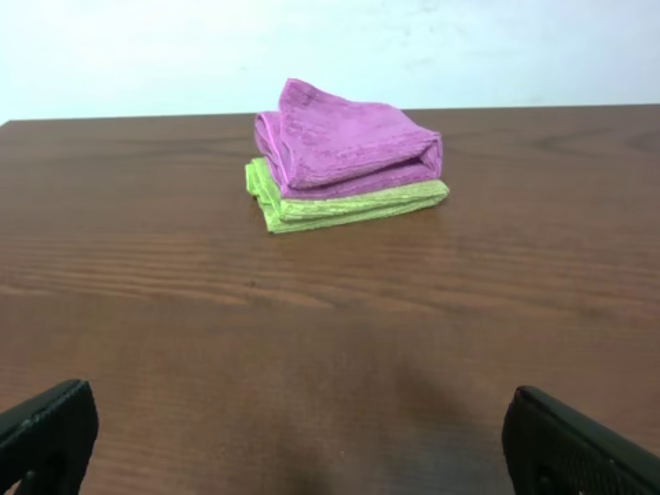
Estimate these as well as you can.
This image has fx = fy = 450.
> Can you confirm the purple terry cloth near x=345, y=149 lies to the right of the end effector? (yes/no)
yes
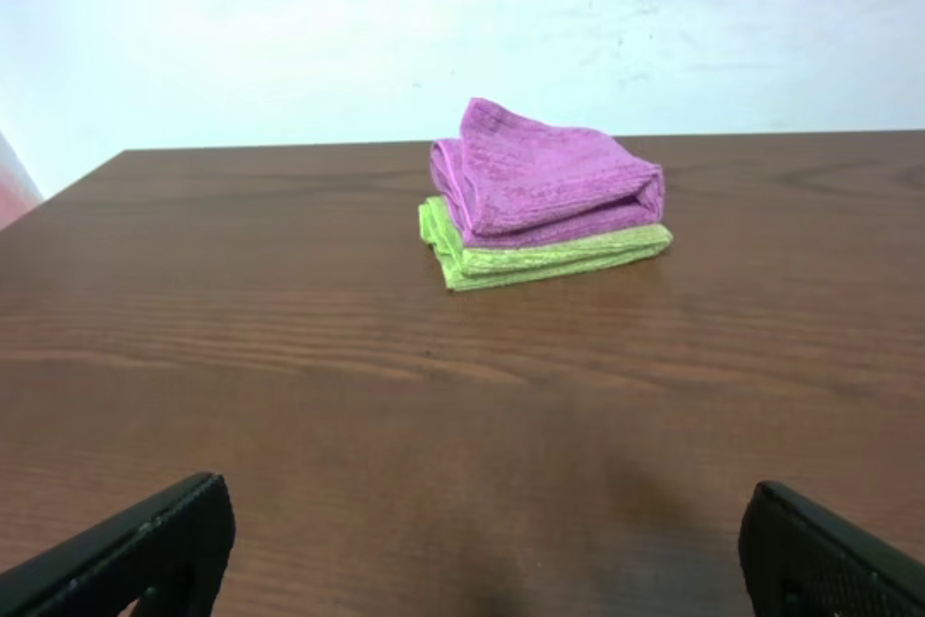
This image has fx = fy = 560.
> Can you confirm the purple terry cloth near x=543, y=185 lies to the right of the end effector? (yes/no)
yes
